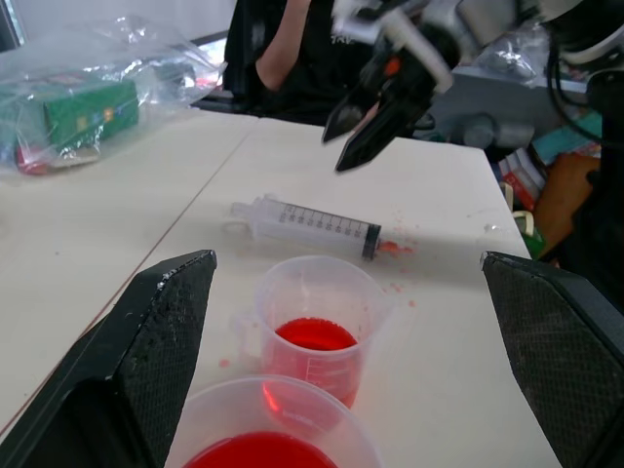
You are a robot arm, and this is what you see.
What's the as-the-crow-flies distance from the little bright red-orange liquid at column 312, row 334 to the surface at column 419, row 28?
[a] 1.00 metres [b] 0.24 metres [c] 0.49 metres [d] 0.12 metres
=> b
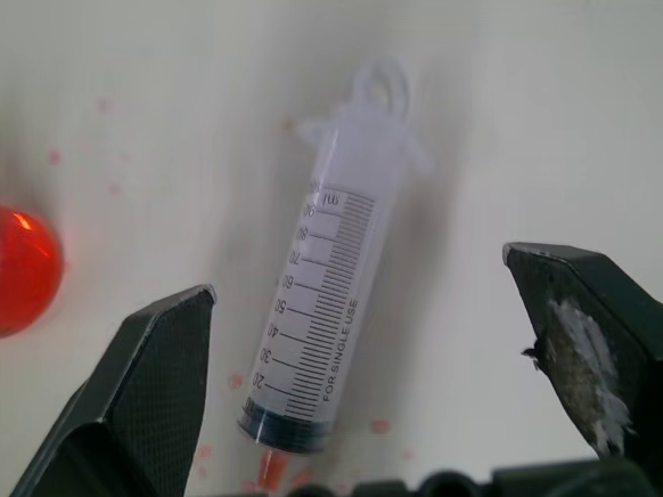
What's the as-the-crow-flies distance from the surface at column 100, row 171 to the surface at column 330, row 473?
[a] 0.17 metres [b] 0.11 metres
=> a
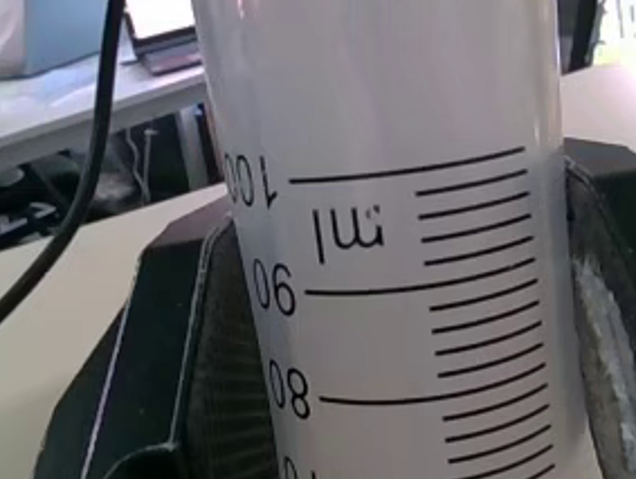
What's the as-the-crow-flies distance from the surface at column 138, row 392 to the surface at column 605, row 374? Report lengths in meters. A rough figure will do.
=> 0.04 metres
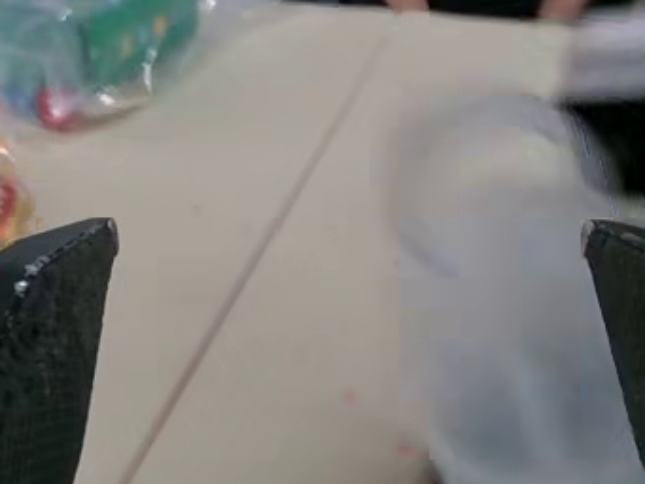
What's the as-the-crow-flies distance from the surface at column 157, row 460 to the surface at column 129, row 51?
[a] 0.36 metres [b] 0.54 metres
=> a
